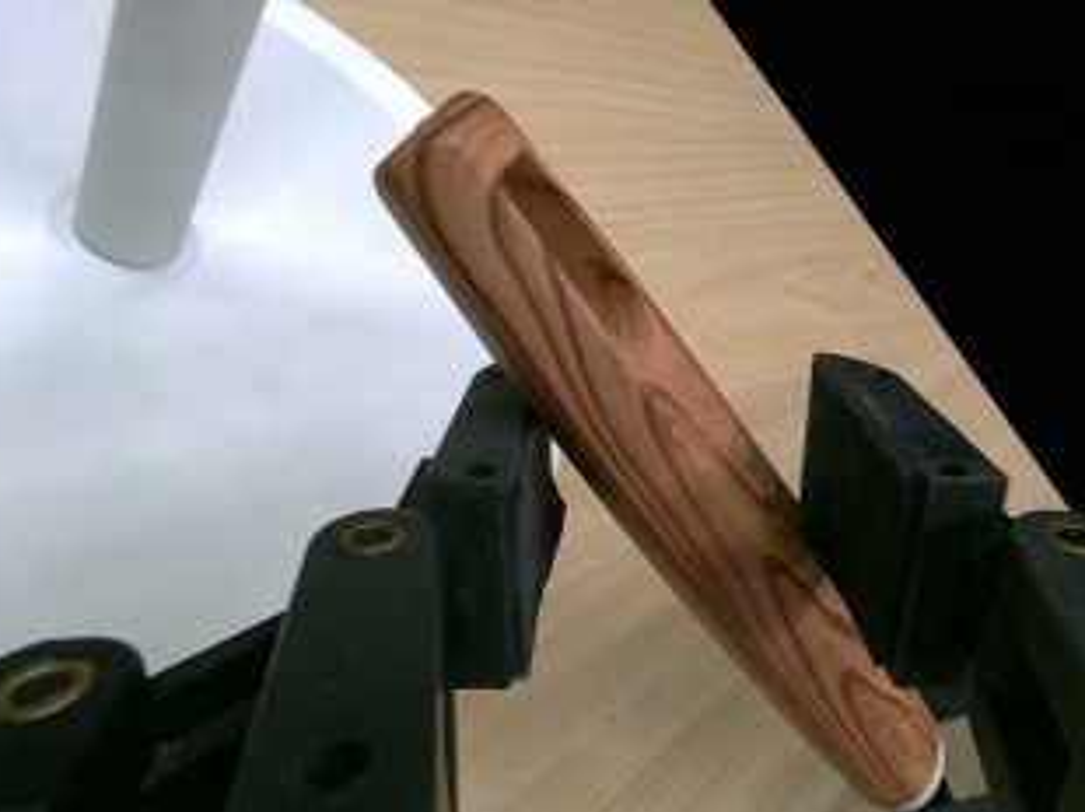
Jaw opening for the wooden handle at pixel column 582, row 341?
Around 1.9 cm.

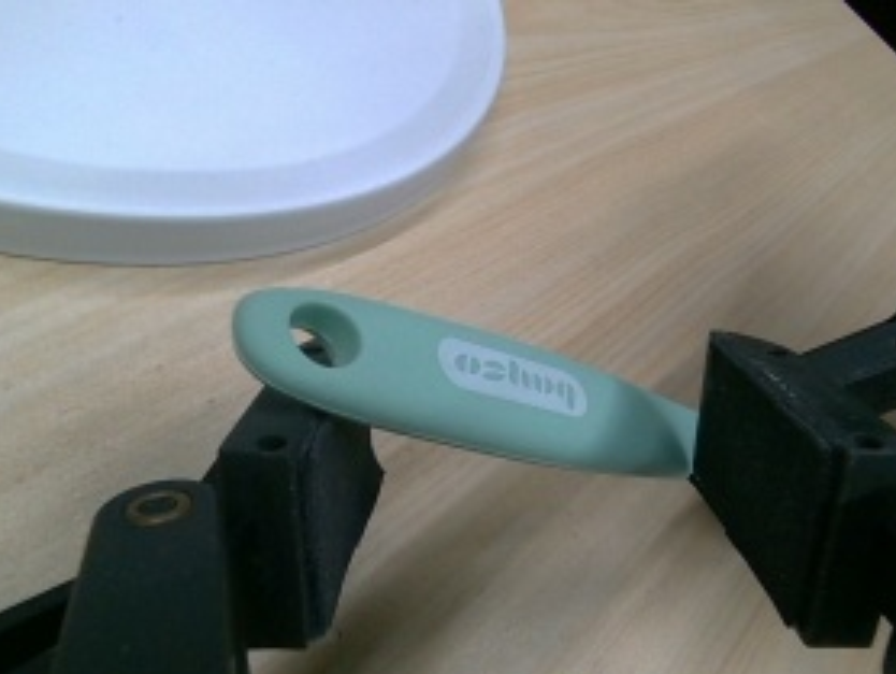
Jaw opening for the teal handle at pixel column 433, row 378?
Around 1.5 cm.

